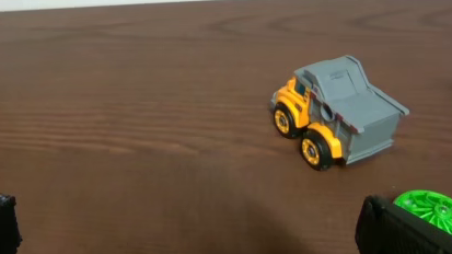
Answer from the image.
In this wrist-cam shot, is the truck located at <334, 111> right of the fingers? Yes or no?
yes

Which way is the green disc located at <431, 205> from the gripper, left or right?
right

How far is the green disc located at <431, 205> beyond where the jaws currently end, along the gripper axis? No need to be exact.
108 millimetres

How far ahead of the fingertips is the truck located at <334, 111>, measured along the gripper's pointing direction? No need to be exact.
161 millimetres

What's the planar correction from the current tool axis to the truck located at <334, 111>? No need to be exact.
right 115 millimetres, then down 60 millimetres

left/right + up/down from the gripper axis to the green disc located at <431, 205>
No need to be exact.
right 169 millimetres, then down 102 millimetres

